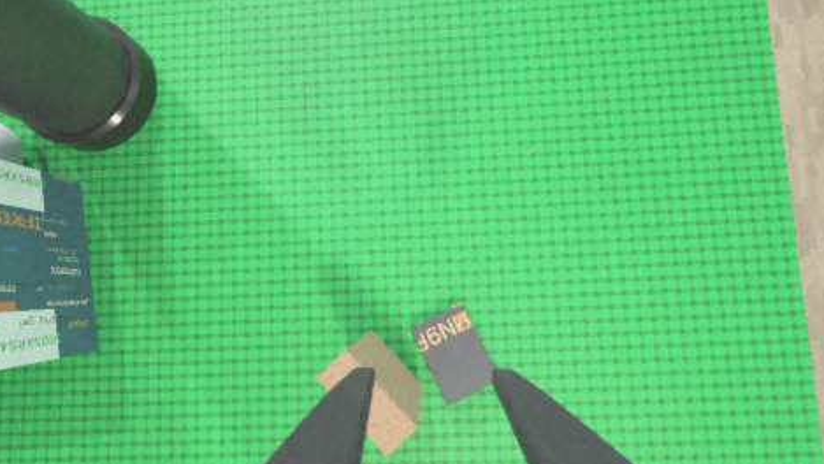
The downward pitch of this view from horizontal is 82°.
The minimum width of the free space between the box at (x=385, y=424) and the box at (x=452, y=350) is 0.009 m.
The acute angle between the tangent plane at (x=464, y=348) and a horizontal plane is 0°.
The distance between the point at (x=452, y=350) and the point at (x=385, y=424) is 0.079 m.
